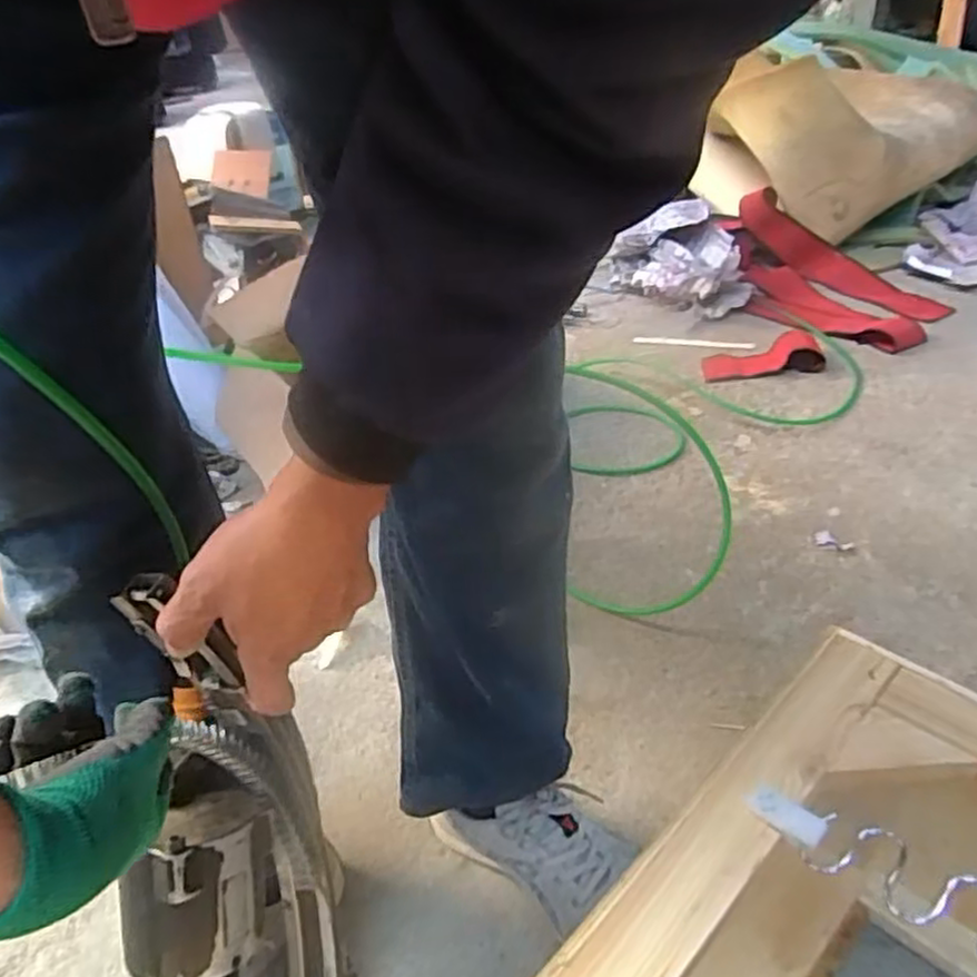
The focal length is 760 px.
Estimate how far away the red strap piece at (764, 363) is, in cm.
149.7
